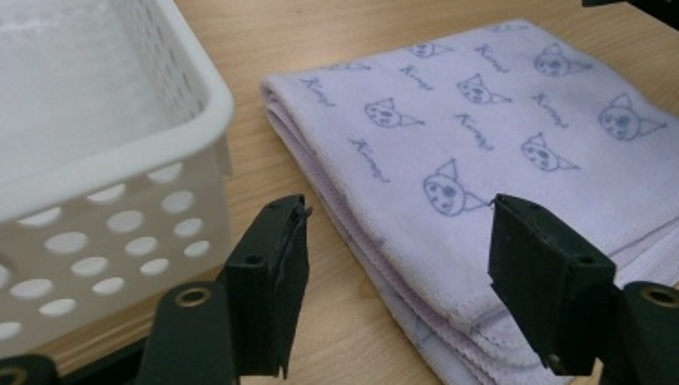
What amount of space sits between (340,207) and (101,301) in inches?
3.73

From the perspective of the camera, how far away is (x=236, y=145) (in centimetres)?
21.0

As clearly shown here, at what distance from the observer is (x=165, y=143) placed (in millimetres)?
96

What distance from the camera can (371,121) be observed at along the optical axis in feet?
0.626

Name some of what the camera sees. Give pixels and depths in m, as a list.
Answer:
- basket [88,166]: 0.090 m

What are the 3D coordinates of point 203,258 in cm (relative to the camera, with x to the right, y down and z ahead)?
(-5.2, 2.5, 15.3)

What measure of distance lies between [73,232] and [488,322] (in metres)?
0.129

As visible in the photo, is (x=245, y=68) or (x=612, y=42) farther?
(x=612, y=42)

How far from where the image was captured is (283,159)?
207 mm

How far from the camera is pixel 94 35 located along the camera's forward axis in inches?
10.08

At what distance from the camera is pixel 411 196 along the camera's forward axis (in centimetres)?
16.6

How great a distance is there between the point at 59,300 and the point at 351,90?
0.150 m

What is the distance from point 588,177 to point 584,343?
0.139 meters

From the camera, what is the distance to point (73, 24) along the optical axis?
0.858 feet

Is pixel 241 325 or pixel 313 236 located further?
pixel 313 236

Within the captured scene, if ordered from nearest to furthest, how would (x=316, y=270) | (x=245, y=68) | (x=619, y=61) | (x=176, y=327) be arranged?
1. (x=176, y=327)
2. (x=316, y=270)
3. (x=245, y=68)
4. (x=619, y=61)

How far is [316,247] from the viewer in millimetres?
176

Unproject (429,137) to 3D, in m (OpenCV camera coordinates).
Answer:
(0.043, -0.026, 0.187)
